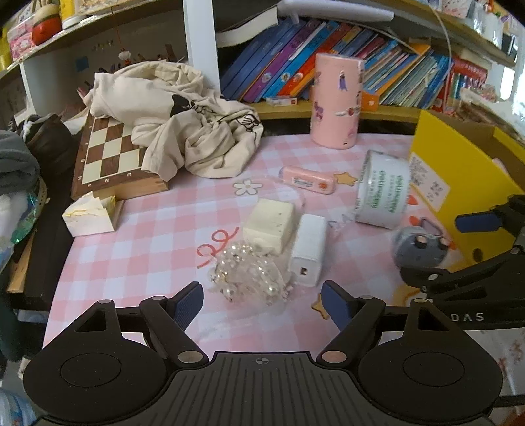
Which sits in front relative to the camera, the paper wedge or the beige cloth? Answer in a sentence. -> Of the beige cloth and the paper wedge, the one nearer the lens is the paper wedge.
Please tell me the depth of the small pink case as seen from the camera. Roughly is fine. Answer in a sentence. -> From the lens, the small pink case is about 31 cm away.
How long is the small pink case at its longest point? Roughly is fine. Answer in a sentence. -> The physical length of the small pink case comes to roughly 8 cm.
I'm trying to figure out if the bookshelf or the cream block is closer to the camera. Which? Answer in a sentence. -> When the bookshelf and the cream block are compared by distance to the camera, the closer is the cream block.
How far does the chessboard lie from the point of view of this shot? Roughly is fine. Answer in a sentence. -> In camera coordinates, the chessboard has a depth of 29 cm.
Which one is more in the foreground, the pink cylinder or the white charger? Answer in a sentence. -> The pink cylinder and the white charger differ in depth, and the closer of them is the white charger.
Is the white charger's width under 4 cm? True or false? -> True
